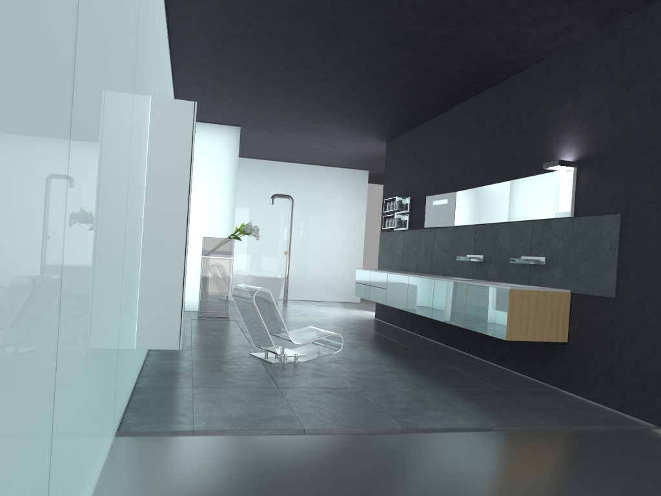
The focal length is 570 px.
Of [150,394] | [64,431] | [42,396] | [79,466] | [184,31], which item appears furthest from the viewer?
[184,31]

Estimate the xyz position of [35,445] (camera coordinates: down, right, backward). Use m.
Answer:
(0.55, -0.87, -1.69)

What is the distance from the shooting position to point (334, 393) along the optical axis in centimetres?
535

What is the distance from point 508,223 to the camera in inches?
289

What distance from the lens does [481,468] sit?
3680mm

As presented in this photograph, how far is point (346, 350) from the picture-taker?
788 centimetres

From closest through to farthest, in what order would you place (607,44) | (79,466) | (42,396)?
(42,396) → (79,466) → (607,44)

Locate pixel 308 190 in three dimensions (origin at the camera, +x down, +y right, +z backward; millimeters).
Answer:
(-1928, -599, -15849)

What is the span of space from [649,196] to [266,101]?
6232mm

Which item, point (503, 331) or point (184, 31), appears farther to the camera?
point (184, 31)

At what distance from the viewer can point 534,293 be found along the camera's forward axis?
598 centimetres

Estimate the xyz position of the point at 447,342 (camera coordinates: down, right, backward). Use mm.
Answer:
(1277, 1812, -8900)

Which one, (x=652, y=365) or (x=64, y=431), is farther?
(x=652, y=365)

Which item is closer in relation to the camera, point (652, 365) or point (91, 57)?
point (91, 57)

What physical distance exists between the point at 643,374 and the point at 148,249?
14.8 ft

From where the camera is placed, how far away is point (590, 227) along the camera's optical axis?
584 centimetres

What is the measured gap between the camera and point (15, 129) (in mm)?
1322

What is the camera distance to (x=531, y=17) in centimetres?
571

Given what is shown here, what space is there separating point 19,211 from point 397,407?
411 centimetres

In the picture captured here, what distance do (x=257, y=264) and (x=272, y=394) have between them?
10538mm

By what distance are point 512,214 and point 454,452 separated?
13.3ft

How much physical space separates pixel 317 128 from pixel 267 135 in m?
1.54

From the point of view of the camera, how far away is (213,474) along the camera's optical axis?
3.30 metres
